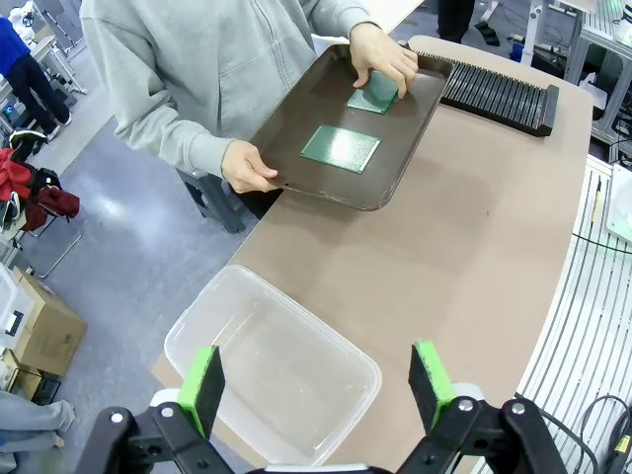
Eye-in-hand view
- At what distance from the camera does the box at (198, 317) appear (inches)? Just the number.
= 23.3
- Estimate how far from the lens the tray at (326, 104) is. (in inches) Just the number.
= 25.8
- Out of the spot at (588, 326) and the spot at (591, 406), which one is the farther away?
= spot at (588, 326)
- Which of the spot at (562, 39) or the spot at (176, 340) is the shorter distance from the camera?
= spot at (176, 340)
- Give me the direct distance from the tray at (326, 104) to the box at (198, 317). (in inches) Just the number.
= 18.2
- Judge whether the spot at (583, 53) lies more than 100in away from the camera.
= no
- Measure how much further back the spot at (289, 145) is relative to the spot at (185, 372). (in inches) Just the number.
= 3.9
